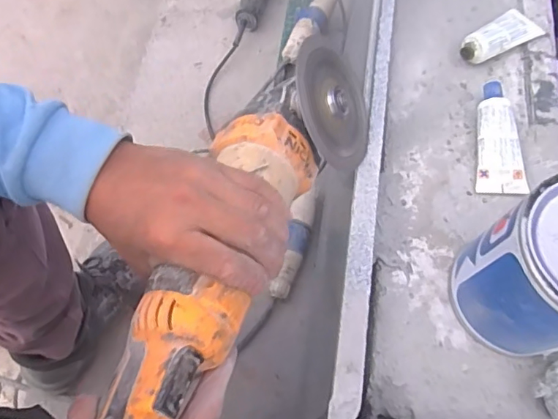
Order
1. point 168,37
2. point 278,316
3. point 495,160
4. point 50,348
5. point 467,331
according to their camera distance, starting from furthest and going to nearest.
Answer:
point 168,37 > point 278,316 > point 50,348 > point 495,160 > point 467,331

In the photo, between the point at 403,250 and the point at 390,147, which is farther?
the point at 390,147

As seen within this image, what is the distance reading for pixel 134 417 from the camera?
0.864 feet

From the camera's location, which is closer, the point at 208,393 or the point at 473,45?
the point at 208,393

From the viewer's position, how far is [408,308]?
0.414 meters

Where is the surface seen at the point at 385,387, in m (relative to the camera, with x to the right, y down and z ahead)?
(0.083, 0.138, 0.393)

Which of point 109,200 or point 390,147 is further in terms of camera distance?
point 390,147

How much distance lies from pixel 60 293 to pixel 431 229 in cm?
42.5

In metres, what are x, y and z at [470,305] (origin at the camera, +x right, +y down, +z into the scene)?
(0.145, 0.072, 0.381)

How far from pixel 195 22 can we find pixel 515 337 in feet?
3.097

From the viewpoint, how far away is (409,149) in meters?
0.481

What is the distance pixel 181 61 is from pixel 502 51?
0.683m

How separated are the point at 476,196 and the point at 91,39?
177.8cm

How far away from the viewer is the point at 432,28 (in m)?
0.554

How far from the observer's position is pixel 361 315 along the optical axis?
36.9 centimetres

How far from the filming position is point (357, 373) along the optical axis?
1.150ft

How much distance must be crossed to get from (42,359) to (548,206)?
0.589 metres

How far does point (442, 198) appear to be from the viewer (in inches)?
18.03

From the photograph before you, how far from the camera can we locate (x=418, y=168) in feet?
1.550

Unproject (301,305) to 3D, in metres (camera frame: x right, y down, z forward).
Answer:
(0.037, 0.156, 0.827)

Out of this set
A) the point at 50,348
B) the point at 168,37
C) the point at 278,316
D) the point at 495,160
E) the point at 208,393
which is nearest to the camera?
the point at 208,393

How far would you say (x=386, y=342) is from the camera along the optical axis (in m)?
0.403

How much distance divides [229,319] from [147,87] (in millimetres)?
808
